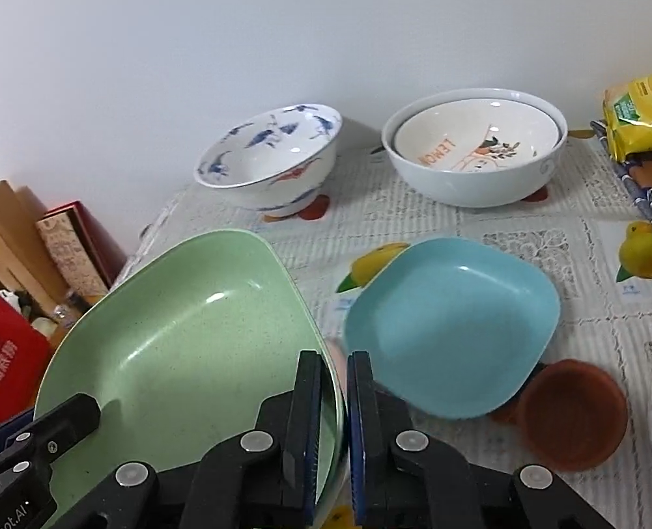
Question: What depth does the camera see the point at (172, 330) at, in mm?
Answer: 174

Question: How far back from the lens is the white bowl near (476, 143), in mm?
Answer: 437

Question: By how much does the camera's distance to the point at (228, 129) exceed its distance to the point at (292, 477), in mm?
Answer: 479

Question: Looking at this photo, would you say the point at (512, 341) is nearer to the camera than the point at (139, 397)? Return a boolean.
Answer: false

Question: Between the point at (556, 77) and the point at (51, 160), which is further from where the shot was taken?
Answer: point at (51, 160)

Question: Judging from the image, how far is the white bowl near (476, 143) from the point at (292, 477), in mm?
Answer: 451

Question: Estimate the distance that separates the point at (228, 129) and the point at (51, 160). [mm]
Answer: 421

